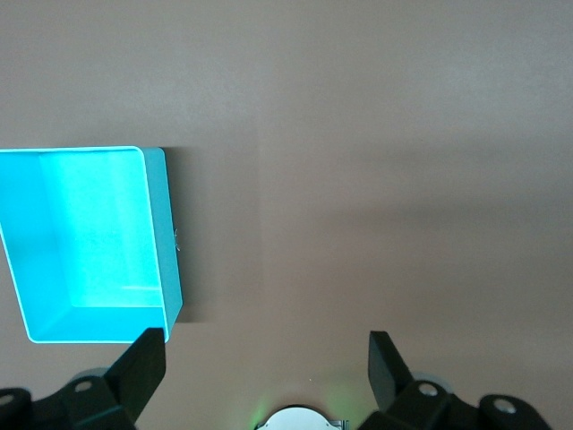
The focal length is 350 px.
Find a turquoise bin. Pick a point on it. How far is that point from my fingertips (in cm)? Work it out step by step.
Where the fingertips would meet: pixel (267, 350), depth: about 16.4 cm
Turquoise bin: pixel (86, 224), depth: about 63.0 cm
Ahead = object depth - fingertip depth = 63.0 - 16.4 = 46.6 cm
Right of the fingertips: about -36.0 cm
Down from the fingertips: about -5.2 cm
Straight-line distance = sqrt(ahead^2 + right^2 + down^2) = sqrt(46.6^2 + (-36.0)^2 + (-5.2)^2) = 59.1 cm
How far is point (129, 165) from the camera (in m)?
0.596
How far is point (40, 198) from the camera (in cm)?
60.6
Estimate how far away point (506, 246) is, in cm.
61.0
